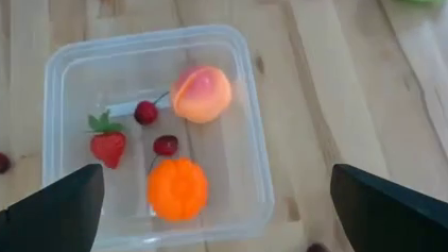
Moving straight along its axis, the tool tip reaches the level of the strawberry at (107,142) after nineteen centimetres.
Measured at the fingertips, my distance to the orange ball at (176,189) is eighteen centimetres.
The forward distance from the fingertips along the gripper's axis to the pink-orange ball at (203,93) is nineteen centimetres.
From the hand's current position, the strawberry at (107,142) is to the left.
